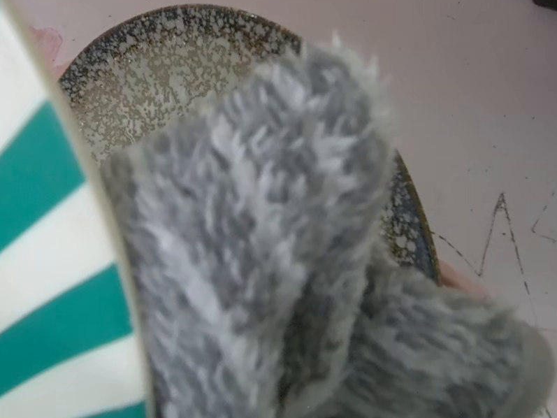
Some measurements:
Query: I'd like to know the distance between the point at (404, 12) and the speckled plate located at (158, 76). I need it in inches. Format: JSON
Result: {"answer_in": 7.6}
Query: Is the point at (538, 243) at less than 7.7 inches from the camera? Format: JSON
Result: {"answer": false}
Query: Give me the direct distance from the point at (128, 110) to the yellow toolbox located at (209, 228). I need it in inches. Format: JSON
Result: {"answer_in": null}
